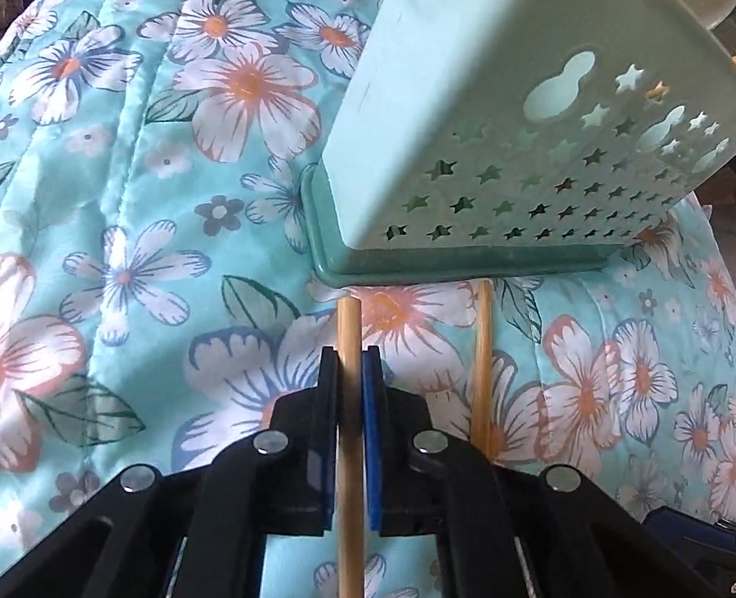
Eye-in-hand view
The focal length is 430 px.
**Question:** what is distance of the spot at pixel (450, 205) to the camera
(Unit: centimeters) Answer in JSON.
**Answer:** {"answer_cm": 13.5}

**Question:** what is distance of the spot at pixel (200, 435) to the camera
(Unit: centimeters) Answer in JSON.
**Answer:** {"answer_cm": 11.9}

**Question:** what is distance of the spot at pixel (649, 147) to the camera
(Unit: centimeters) Answer in JSON.
**Answer:** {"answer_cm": 12.4}

